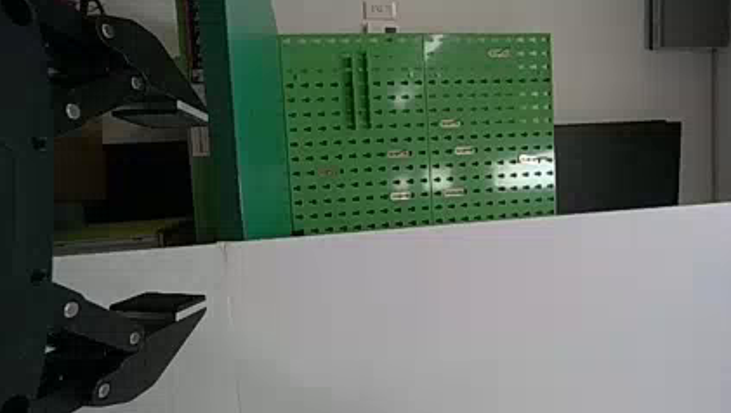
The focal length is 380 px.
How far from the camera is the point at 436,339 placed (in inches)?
18.19

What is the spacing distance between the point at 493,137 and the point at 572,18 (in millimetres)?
818

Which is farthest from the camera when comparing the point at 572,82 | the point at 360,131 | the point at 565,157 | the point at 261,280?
the point at 572,82

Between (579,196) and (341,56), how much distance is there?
1143mm

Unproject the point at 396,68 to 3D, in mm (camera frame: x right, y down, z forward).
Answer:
(111, -490, 1332)

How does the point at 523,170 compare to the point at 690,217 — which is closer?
the point at 690,217

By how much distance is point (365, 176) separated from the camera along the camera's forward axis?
133.8 cm

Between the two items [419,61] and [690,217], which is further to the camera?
[419,61]

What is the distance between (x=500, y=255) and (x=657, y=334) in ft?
0.84

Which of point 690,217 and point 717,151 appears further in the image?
point 717,151

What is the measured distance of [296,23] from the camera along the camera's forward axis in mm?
1533

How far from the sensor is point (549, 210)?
4.723ft

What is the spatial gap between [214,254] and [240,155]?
12.9 centimetres

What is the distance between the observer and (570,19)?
1.70 meters

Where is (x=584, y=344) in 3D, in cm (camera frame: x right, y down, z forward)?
(28.9, 18.3, 49.1)

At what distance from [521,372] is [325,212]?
938 millimetres

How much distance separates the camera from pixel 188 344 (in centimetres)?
42.2

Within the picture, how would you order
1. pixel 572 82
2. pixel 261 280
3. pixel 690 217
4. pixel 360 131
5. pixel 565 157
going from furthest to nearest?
pixel 572 82, pixel 565 157, pixel 360 131, pixel 690 217, pixel 261 280

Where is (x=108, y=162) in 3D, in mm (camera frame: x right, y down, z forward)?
(-902, -156, 1306)

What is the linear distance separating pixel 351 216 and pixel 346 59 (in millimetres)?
548

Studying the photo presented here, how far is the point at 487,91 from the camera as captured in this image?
4.549 feet

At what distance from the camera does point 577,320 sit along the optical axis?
488mm

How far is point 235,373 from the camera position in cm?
43.0
